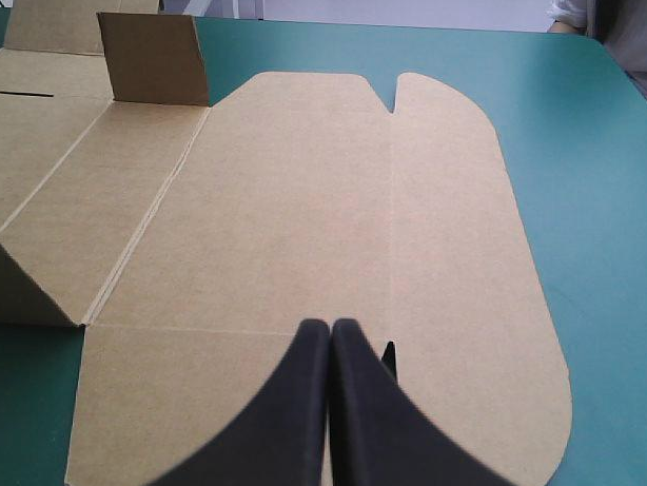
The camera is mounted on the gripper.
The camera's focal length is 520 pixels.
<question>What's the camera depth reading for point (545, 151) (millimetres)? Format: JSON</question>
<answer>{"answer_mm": 475}</answer>
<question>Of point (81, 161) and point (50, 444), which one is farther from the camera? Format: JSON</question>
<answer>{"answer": "point (81, 161)"}</answer>
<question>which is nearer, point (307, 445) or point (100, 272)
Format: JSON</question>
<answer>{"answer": "point (307, 445)"}</answer>
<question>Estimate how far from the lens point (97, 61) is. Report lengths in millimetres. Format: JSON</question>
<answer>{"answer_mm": 574}</answer>
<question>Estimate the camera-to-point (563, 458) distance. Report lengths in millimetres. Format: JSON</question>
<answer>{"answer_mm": 268}</answer>
